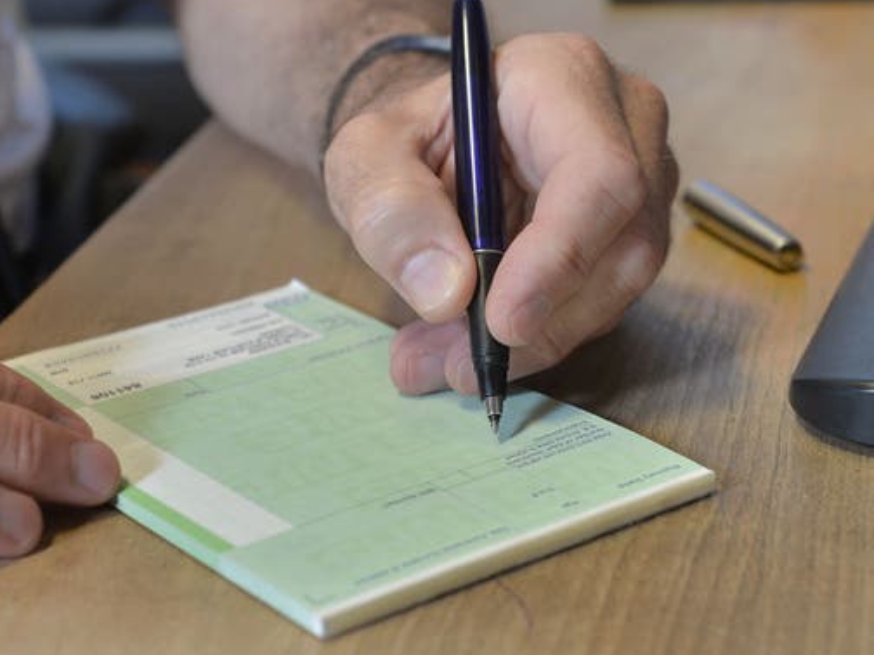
Tell me if the black bracelet is beyond 20 inches from the camera.
Answer:
yep
Work out whether the pen grip or the silver pen cap is the more distant one.
Answer:
silver pen cap
Distance from camera to the pen near x=479, y=188: does it exceed 10 inches?
Answer:
yep
Under 51 inches from the camera, the spot at x=21, y=345?
Answer:
yep
State how much farther from the camera the spot at x=85, y=205 is than the spot at x=736, y=278. Use inches. Round it. Number only.
Answer:
10
How far is the spot at x=495, y=246 from me, looking through this camera (inches)? Round it. Number only.
Answer:
23
